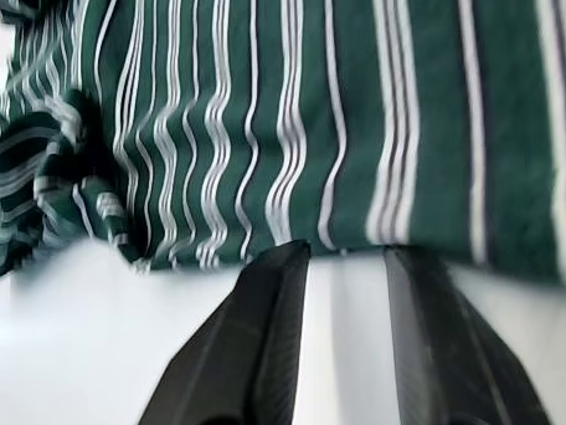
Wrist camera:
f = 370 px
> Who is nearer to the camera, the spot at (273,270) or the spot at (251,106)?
spot at (273,270)
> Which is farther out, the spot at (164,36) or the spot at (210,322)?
spot at (164,36)
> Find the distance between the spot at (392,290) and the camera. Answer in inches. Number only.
2.9
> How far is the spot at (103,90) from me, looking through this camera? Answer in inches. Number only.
8.6
